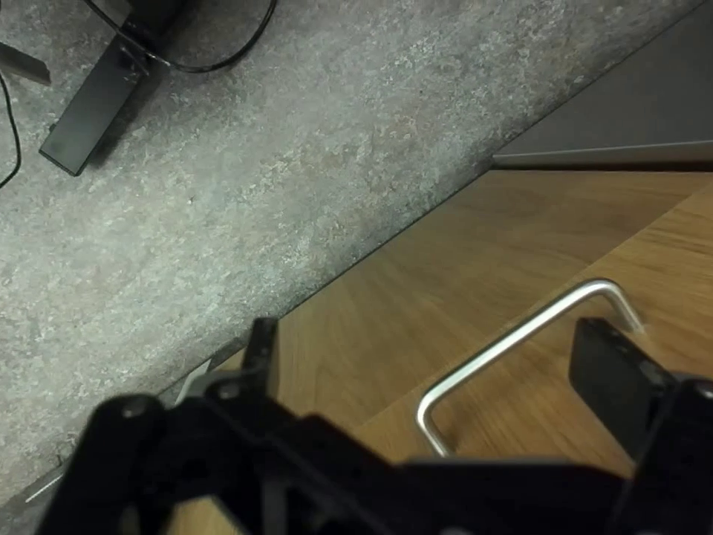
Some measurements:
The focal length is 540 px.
**Question:** Give the depth of the silver bar handle at x=509, y=345 relative to the camera. Give it in millimeters.
**Answer:** Close to 245 millimeters.

**Question:** Give the depth of point x=655, y=475 relative to the camera. Give it in millimeters.
**Answer:** Close to 87 millimeters.

**Question:** Give the depth of point x=254, y=425 relative to the camera. Give it in millimeters.
**Answer:** Close to 101 millimeters.

**Question:** Give the depth of point x=52, y=464 relative to the camera. Give it in millimeters.
**Answer:** Close to 1000 millimeters.

